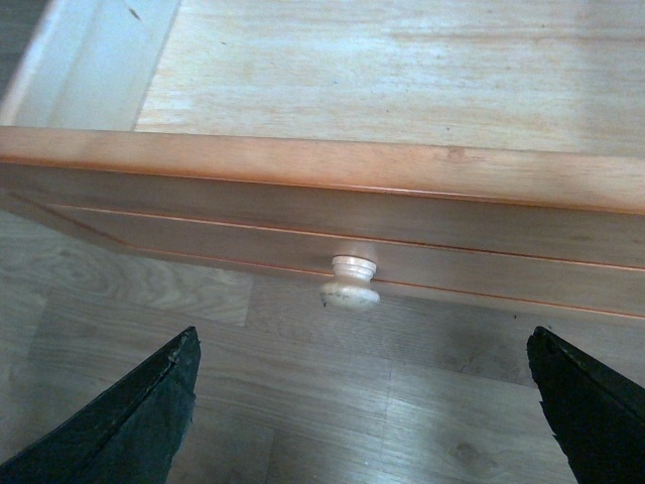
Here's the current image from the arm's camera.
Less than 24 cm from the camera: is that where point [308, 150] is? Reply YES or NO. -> YES.
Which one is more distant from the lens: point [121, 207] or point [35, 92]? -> point [35, 92]
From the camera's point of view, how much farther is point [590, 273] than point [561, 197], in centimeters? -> 3.9
